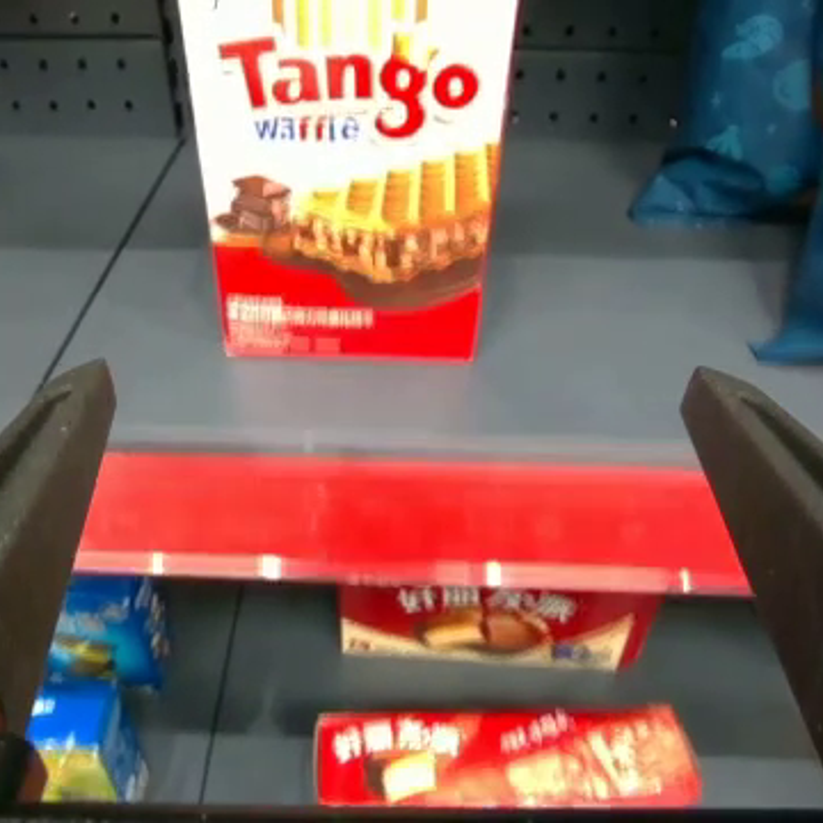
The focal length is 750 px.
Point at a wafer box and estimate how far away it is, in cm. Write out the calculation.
Pixel: (350, 172)
Opposite edges: (204, 180), (499, 180)
Apparent size = 499 − 204 = 295 px
True size ≈ 10.7 cm
Distance from the camera = focal length × true size ÷ apparent size = 750 × 10.7 ÷ 295 = 27.2 cm
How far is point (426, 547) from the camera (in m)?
0.27
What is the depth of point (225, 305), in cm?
29.8
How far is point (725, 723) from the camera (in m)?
0.62
